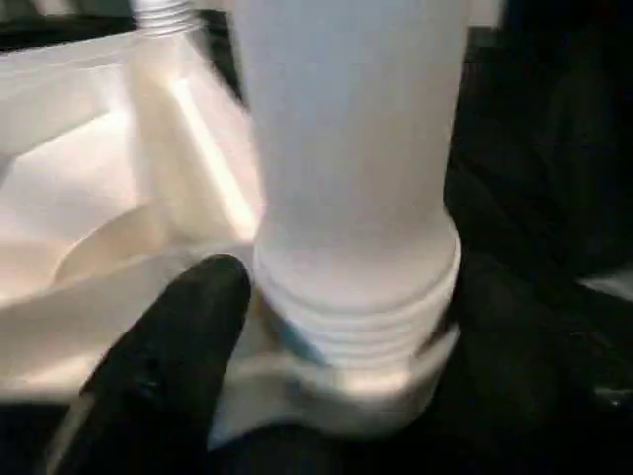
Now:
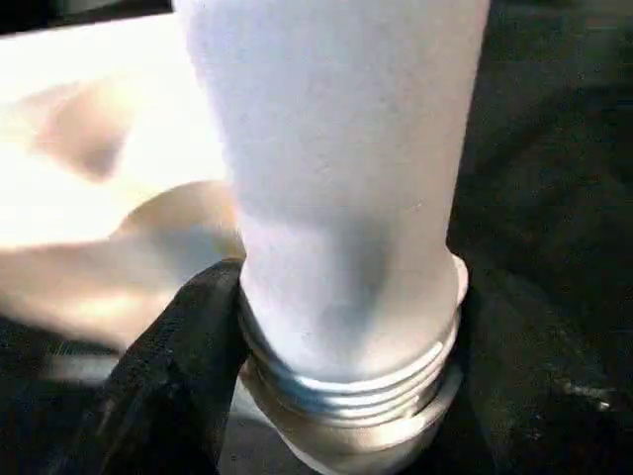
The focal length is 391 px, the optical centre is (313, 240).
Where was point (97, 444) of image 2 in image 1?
on the gripper
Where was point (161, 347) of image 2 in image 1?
on the gripper
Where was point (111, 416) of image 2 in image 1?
on the gripper
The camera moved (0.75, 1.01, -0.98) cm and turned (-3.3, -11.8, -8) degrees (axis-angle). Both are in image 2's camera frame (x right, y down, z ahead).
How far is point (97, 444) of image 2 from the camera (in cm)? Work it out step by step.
Same point in image 1: it moves with the camera, so can't triangulate
Depth ≈ 5.2 cm
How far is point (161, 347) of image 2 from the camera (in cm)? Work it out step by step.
Same point in image 1: it moves with the camera, so can't triangulate
Depth ≈ 6.6 cm
